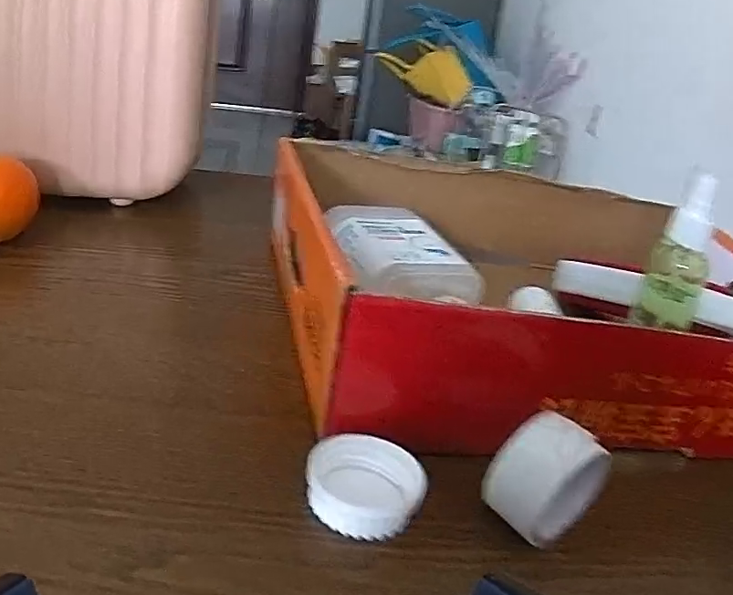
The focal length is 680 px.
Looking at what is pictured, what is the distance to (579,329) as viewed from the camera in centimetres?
26.0

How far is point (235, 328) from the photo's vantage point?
347mm

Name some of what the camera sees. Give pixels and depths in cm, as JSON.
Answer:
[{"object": "white lid", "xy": [365, 485], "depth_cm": 23.5}, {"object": "white roll", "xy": [546, 474], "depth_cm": 22.7}]

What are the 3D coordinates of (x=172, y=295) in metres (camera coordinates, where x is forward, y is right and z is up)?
(0.368, -0.107, 0.003)

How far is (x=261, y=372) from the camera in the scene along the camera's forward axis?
315 mm

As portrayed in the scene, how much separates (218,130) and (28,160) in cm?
388.6

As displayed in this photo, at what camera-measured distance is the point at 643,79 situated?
1624 millimetres

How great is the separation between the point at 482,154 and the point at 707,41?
3.061ft

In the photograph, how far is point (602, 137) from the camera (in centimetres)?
183.8

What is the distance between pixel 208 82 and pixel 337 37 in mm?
4374

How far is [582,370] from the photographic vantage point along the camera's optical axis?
0.27 meters

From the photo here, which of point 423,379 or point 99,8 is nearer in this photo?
point 423,379

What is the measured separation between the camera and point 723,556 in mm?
258

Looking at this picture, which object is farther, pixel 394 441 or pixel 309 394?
pixel 309 394

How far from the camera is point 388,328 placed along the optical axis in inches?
9.62

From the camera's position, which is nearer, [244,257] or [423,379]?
[423,379]

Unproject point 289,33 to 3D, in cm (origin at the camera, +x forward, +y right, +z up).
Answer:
(454.1, -47.6, 187.4)
